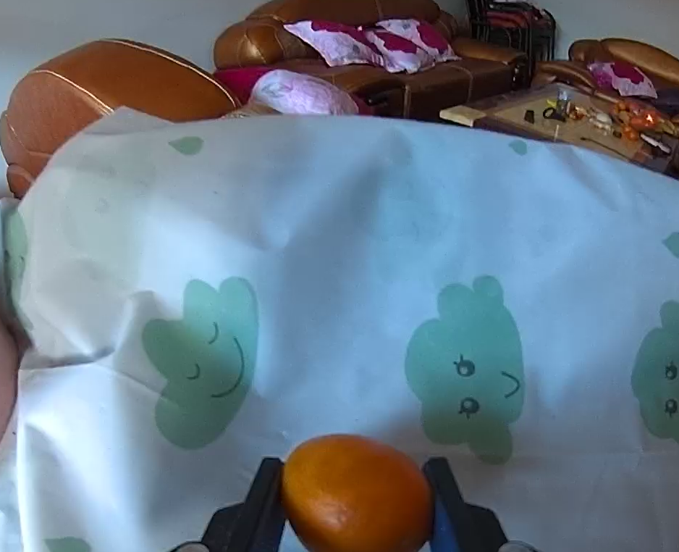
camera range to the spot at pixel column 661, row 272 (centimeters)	14.9
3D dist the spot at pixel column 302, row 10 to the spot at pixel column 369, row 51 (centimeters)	54.8
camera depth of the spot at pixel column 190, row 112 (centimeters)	88.4
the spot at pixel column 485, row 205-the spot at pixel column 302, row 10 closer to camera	spot at pixel column 485, row 205
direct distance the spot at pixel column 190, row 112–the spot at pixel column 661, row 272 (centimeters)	93.4
